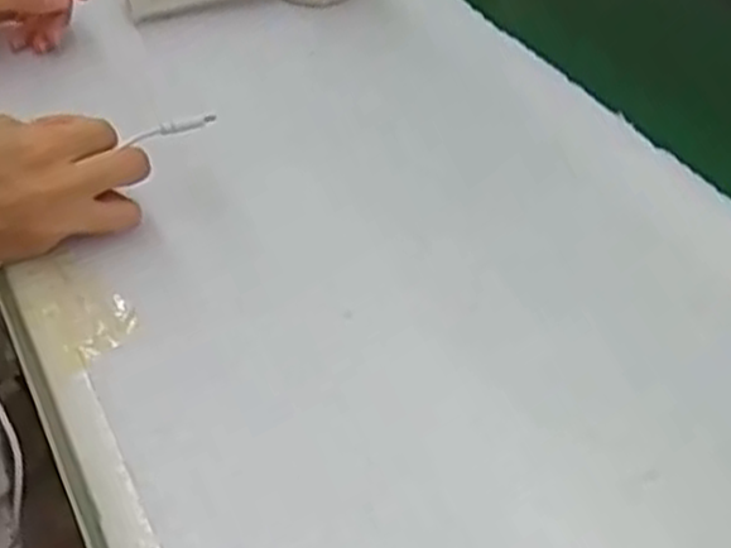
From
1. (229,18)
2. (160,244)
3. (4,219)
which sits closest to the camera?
(4,219)

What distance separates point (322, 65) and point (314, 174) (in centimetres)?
8.1

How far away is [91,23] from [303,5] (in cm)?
13.8

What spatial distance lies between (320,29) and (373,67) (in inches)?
1.77

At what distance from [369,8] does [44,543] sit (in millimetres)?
405

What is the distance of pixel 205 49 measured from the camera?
62.9 centimetres

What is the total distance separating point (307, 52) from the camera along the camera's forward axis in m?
0.639

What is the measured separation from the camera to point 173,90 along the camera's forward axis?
2.046ft

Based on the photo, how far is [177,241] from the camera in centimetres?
49.2

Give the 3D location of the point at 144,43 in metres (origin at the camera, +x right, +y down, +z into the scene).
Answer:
(-0.139, -0.145, 0.611)

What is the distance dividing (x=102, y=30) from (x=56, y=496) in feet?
0.953

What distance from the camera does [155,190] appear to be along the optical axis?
1.586 ft

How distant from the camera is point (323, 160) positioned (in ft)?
2.009

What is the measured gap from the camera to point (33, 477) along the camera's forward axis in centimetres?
58.3

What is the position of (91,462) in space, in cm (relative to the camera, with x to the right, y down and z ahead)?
(-10.4, 7.1, 36.8)

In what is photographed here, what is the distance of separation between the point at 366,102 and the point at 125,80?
153 mm

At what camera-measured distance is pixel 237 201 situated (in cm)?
58.1

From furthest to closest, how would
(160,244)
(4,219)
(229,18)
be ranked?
(229,18)
(160,244)
(4,219)

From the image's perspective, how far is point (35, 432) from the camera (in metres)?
0.568

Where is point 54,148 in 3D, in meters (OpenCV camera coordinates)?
(-0.135, -0.055, 0.421)

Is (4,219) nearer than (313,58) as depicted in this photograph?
Yes

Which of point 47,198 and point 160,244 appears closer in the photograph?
point 47,198
